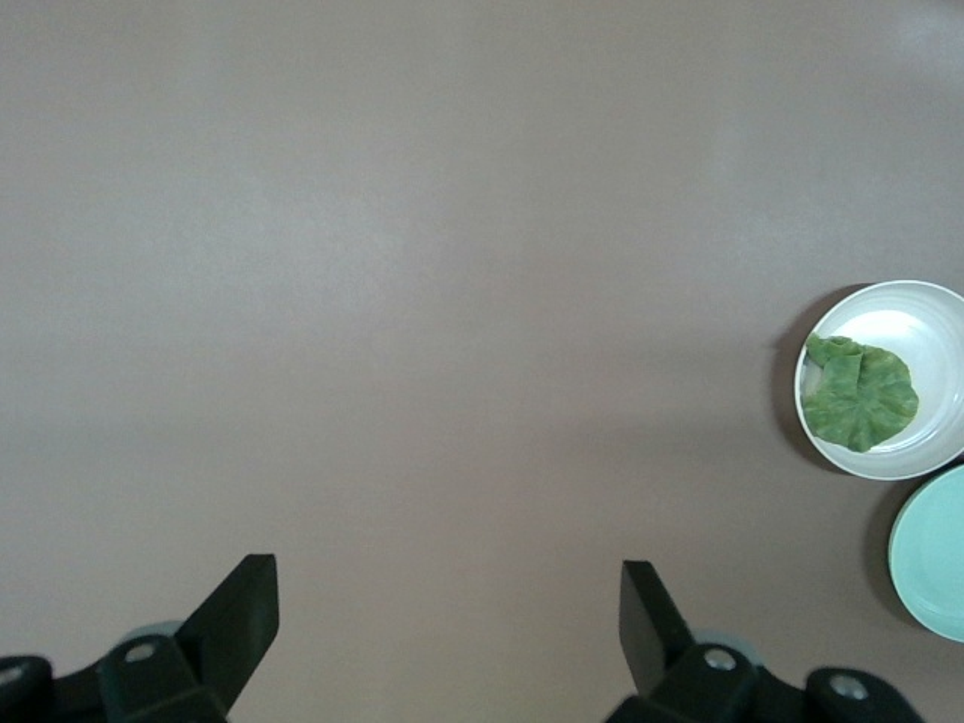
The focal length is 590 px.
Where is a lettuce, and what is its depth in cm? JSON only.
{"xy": [859, 393], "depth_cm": 58.0}
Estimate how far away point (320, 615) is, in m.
0.635
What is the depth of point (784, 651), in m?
0.630
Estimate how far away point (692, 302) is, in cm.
58.8
